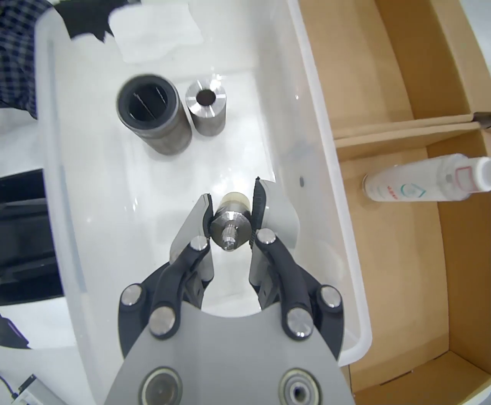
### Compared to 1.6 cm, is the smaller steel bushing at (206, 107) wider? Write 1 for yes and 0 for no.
1

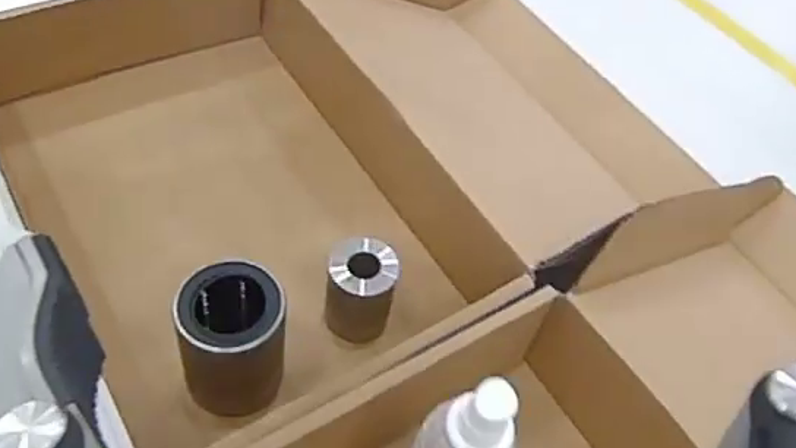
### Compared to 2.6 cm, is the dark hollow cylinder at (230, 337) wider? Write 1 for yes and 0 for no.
1

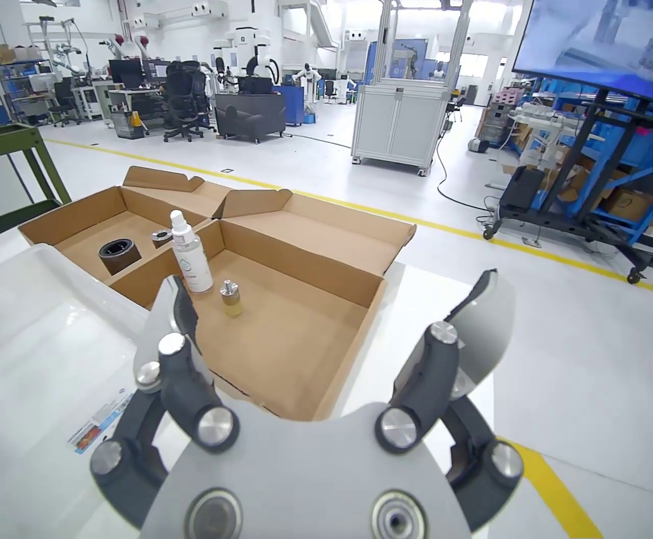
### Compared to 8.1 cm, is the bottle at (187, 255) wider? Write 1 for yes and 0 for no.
0

